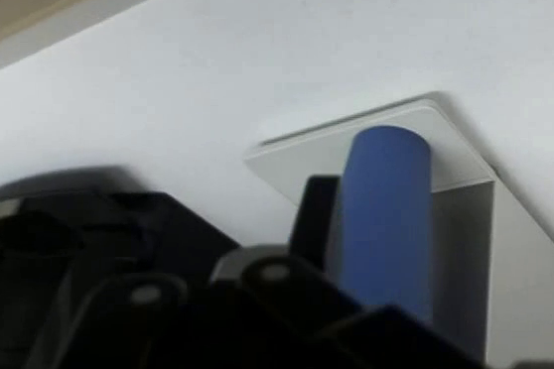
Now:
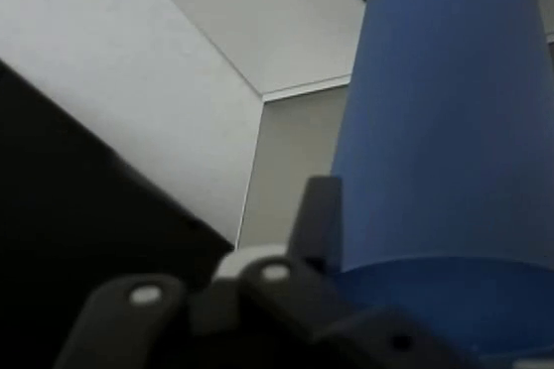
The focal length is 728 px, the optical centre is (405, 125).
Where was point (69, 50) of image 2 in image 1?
[208, 191]
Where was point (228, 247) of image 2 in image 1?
hidden
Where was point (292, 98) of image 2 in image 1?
hidden
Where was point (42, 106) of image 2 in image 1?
[196, 221]
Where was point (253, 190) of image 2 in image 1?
hidden
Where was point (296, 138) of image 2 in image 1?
hidden
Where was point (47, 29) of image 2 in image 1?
[196, 182]
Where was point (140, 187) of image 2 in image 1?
hidden
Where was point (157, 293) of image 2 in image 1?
on the gripper
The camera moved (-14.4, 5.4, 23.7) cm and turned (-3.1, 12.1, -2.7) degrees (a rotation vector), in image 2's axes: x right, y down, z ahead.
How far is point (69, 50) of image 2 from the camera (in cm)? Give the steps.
Same point in image 1: (208, 191)
Lens distortion: small
Corrected for the turn = (208, 191) rotated by (3.1, -12.1, 2.7) degrees = (29, 141)
Parallax in y = 141 - 50 = 91 px
Pixels from centre = 141 - 125 = 16 px
Depth = (focal length * move down - pixels from centre * move ahead) / parallax = (728 * 5.4 - 16 * 23.7) / 91 = (3931.2 - 379.2) / 91 = 3552 / 91 = 39.0 cm
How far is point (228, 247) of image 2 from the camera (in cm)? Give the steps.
Same point in image 1: hidden, so can't triangulate
Depth by eye ≈ 57.7 cm
